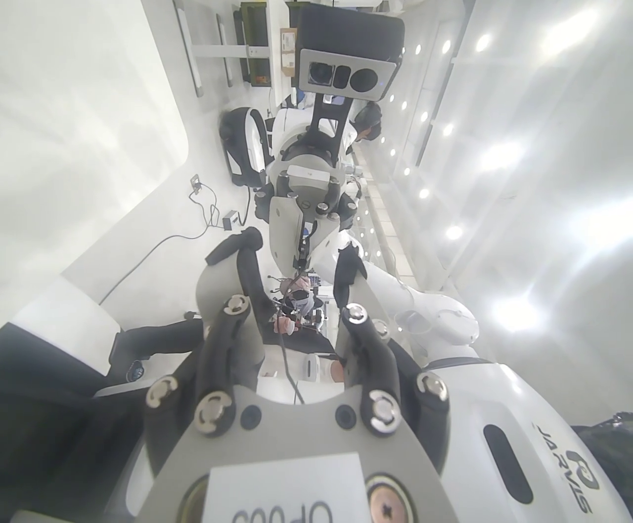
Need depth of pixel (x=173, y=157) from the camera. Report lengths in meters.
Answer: 0.43
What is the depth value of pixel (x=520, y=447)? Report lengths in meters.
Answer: 0.26
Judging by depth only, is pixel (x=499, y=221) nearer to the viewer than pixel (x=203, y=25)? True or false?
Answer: false
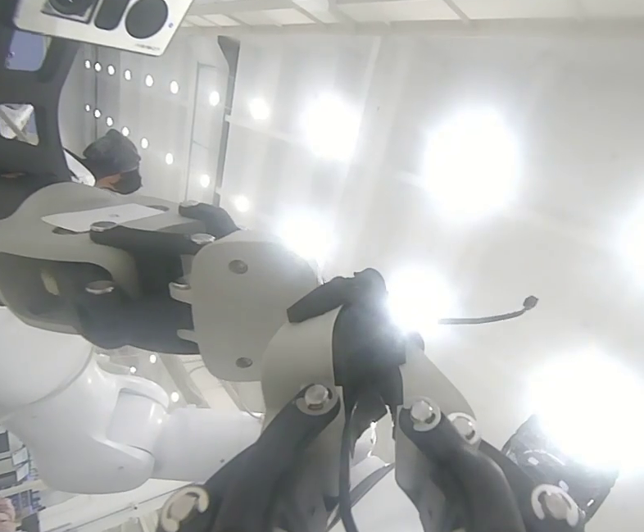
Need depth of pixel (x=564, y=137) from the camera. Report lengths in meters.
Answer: 3.58
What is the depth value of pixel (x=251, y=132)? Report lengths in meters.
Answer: 6.58
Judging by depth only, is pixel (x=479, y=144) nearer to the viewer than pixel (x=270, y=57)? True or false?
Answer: true
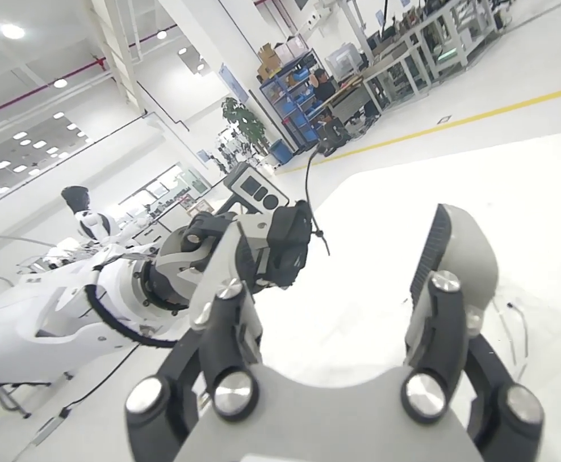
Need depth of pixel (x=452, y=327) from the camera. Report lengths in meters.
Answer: 0.07
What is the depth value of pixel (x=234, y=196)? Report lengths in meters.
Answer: 0.28
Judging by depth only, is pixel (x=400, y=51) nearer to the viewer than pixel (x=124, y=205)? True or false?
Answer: true
